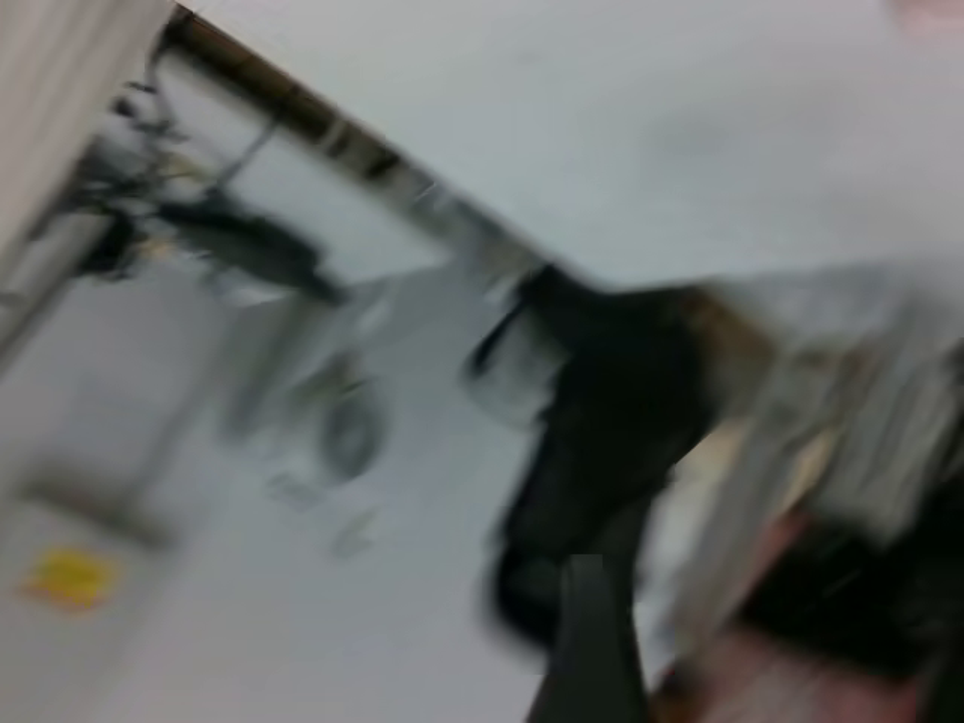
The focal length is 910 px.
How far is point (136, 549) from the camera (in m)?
2.345
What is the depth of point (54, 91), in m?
0.518
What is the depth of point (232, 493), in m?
2.456
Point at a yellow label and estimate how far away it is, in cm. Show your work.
Pixel: (76, 580)
Edge pixels: (38, 564), (109, 594)
Apparent span = sqrt((109 - 38)^2 + (594 - 564)^2) = 77 px
Actual span: about 18.2 cm
Depth = focal length * actual span / apparent span = 910 * 18.2 / 77 = 215.1 cm
